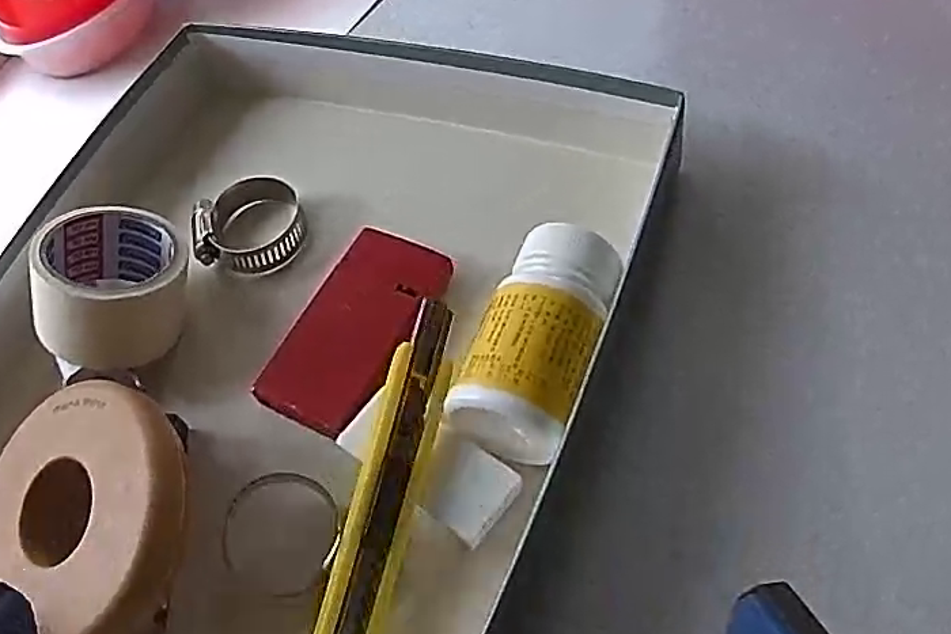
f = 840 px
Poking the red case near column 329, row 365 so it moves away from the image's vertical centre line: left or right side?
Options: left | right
right
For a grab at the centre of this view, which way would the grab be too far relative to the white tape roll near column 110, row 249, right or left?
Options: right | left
right
